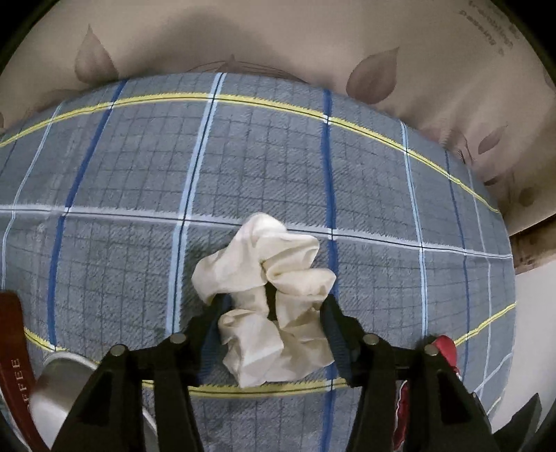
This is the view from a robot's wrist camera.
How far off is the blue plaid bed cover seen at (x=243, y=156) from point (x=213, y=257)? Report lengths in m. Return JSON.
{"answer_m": 0.082}
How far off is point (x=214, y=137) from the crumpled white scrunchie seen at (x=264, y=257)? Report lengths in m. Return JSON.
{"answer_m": 0.104}
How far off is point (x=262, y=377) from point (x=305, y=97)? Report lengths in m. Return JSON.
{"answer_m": 0.221}
